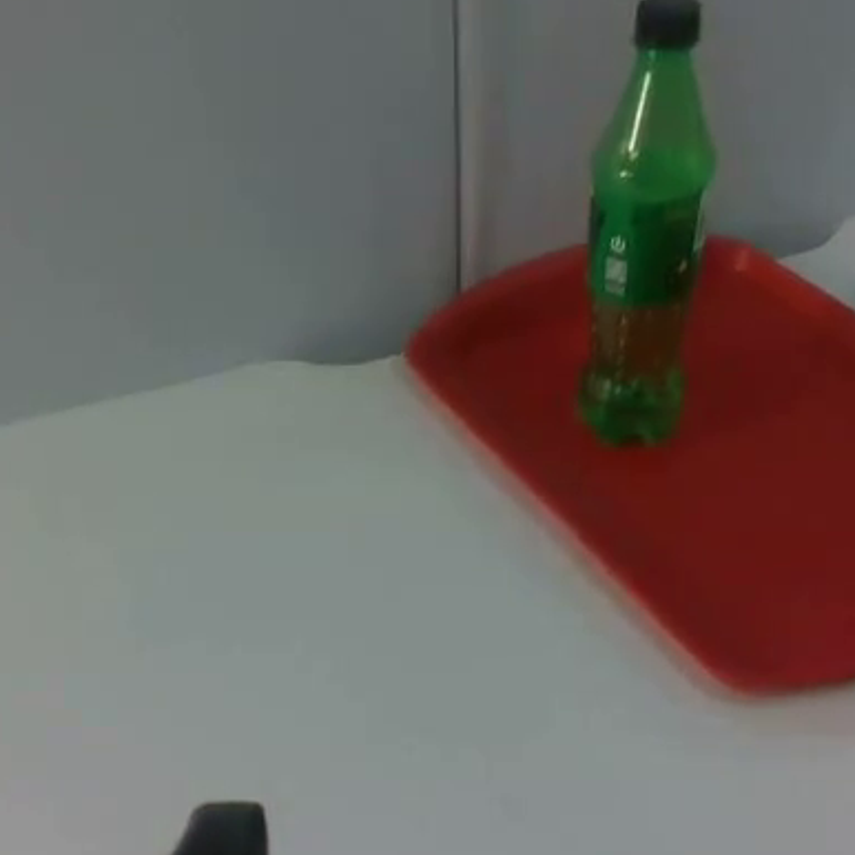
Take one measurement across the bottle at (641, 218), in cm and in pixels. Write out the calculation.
Physical size ≈ 5.5 cm
Opposite edges: (592, 211), (703, 227)
Size in the image = √((703 − 592)² + (227 − 211)²) = 112 px
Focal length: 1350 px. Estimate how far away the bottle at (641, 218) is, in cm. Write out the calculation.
Distance from the camera = focal length × physical size ÷ size in the image = 1350 × 5.5 ÷ 112 = 66.3 cm
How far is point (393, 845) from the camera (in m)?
0.567
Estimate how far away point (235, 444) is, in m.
0.801
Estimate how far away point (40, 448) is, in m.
0.814
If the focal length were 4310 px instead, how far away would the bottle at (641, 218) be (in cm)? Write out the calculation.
Distance from the camera = focal length × physical size ÷ size in the image = 4310 × 5.5 ÷ 112 = 211.7 cm
